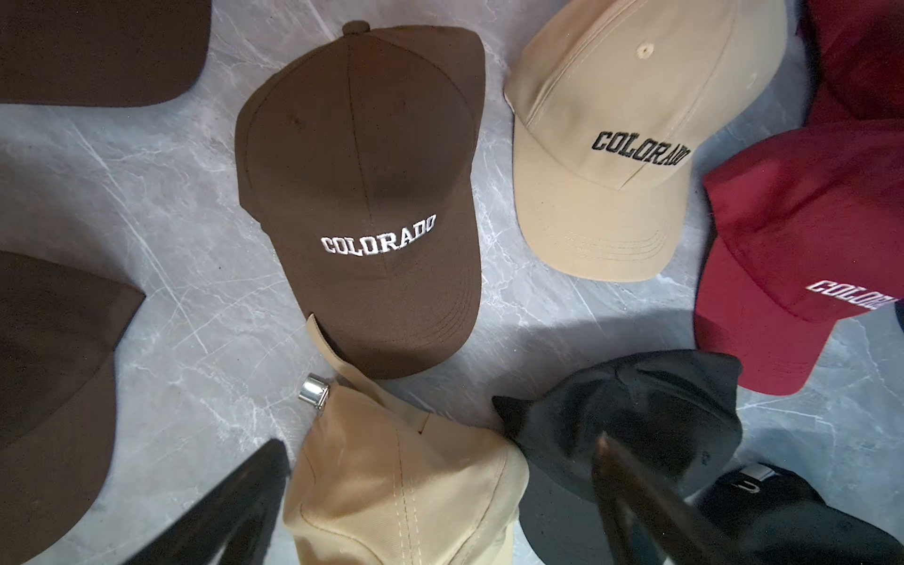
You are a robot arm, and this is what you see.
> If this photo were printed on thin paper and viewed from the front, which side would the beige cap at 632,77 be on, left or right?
right
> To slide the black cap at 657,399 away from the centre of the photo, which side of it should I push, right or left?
left
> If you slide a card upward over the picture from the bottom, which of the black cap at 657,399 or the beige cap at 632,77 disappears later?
the beige cap
